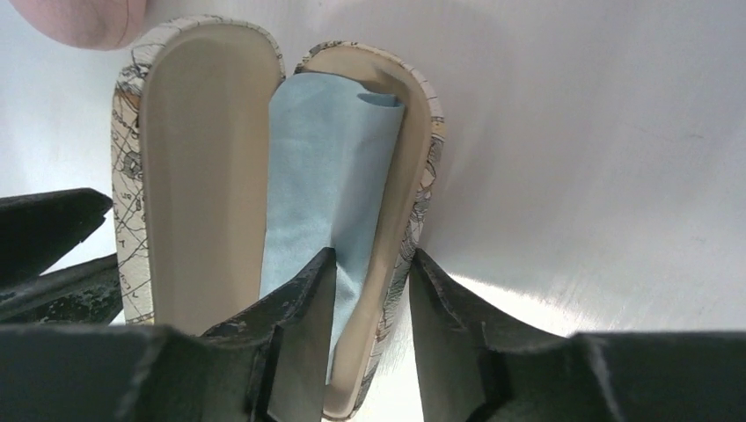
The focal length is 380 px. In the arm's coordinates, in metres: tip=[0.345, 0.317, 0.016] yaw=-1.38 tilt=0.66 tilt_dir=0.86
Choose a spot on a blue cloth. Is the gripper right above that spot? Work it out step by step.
Blue cloth: at (325, 158)
Going straight down, the gripper lands at: (371, 254)
Offset right in the image ≈ -0.008 m
Offset up in the image ≈ 0.041 m
Image right, in the arm's axes = (cos(yaw), sin(yaw)) = (cos(-1.38), sin(-1.38)) = (0.190, -0.982)
Image up, in the arm's axes = (-sin(yaw), cos(yaw)) = (0.982, 0.190)
Move = offset right * image right + offset up * image up = -0.008 * (0.190, -0.982) + 0.041 * (0.982, 0.190) = (0.039, 0.016) m
New position = tip + move = (0.345, 0.317) + (0.039, 0.016) = (0.384, 0.333) m
Distance to move = sqrt(0.039^2 + 0.016^2) = 0.042 m
Lined up (within 0.02 m)? 0.042 >= 0.02, so no
